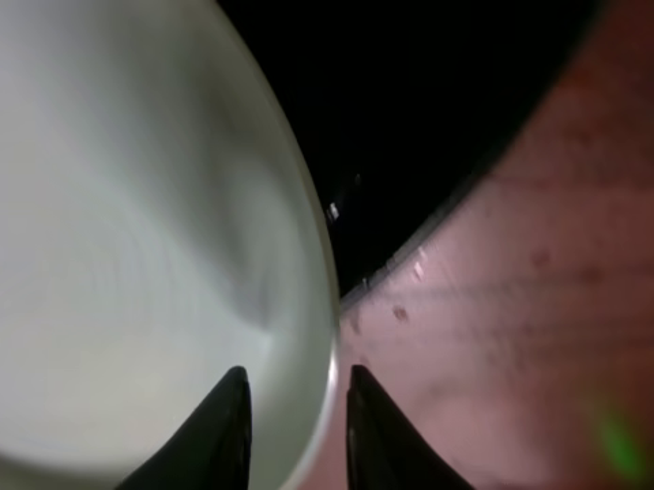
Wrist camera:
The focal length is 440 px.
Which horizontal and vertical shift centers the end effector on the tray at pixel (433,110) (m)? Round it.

right 0.03 m, up 0.06 m

